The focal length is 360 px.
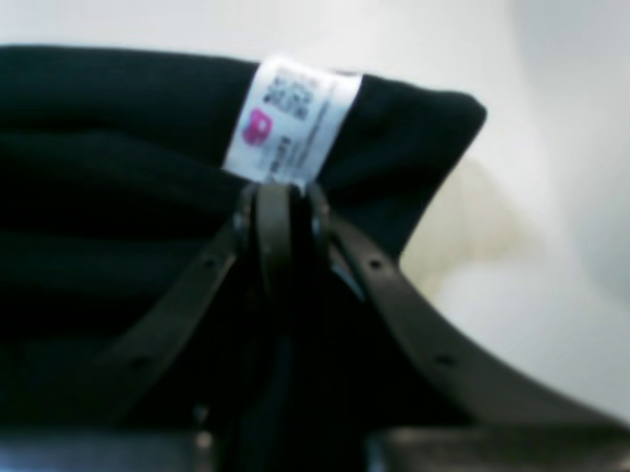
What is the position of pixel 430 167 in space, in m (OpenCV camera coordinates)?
(0.037, -0.022, 0.119)

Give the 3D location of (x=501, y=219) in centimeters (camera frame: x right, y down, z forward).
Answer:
(7.8, -0.7, 15.6)

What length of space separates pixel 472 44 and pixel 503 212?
0.092 meters

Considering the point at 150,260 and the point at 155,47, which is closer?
the point at 150,260

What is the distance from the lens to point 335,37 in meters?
0.175

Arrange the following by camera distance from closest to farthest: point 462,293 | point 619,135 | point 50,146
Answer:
point 50,146, point 462,293, point 619,135

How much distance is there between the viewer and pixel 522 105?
0.583 ft

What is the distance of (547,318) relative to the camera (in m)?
0.145

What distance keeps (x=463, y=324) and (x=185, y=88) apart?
130 mm

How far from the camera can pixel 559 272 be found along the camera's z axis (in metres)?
0.152

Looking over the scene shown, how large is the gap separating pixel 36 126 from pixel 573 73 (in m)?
0.241

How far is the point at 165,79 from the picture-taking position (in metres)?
0.116

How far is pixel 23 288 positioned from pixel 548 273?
0.631ft

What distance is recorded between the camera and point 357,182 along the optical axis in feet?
0.393

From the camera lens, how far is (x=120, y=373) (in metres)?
0.053

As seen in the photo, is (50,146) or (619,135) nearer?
(50,146)

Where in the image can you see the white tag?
[290, 120]

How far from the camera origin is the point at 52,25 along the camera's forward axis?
0.506 ft
